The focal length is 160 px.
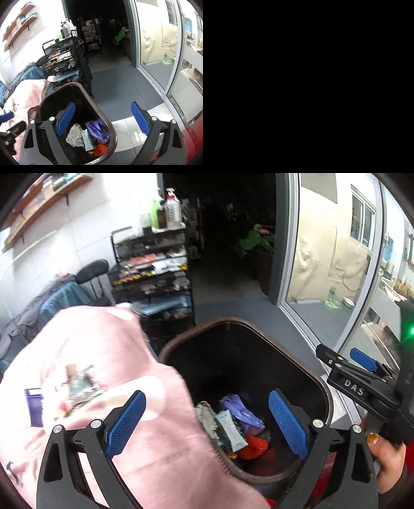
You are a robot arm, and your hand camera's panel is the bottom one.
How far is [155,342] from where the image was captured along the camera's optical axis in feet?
2.529

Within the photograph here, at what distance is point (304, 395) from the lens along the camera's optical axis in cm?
25.3

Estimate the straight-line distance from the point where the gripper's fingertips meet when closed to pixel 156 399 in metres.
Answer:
0.059

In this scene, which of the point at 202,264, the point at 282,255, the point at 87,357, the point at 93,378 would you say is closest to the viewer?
the point at 93,378

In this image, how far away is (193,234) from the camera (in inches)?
97.41

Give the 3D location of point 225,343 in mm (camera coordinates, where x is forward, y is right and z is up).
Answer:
(367, 41, 8)

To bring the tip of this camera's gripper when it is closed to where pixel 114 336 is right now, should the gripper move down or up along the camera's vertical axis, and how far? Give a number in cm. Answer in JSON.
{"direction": "up", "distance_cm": 5.2}

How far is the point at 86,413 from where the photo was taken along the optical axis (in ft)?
0.389

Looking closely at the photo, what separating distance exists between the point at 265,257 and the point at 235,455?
188.5 centimetres

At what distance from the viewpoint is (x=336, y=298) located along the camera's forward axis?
4.876 feet

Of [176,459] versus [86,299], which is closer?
[176,459]

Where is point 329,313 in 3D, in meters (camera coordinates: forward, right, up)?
(1.354, 1.351, 0.370)

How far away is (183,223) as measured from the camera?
52.5 centimetres

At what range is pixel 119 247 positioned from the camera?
0.533 m

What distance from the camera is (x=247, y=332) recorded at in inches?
12.86

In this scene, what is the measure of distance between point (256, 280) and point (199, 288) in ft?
2.694

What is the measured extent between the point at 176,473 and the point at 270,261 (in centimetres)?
190.4

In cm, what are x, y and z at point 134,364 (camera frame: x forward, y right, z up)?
(22.6, -11.3, -2.8)

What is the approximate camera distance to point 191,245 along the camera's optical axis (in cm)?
260.8

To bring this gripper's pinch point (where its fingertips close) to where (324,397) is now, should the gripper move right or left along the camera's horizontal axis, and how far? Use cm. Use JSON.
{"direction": "right", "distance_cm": 19.5}

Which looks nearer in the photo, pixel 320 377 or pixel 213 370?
pixel 320 377

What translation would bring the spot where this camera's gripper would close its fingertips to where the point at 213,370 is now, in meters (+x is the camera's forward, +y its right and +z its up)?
(0.285, 0.015, -0.027)

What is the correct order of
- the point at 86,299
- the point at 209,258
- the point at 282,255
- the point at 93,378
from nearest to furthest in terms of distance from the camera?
1. the point at 93,378
2. the point at 86,299
3. the point at 282,255
4. the point at 209,258

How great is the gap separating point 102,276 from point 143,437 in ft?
4.164

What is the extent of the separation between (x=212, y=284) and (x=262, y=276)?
2.129 feet

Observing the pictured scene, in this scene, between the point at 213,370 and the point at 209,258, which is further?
the point at 209,258

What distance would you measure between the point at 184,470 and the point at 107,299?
1150 mm
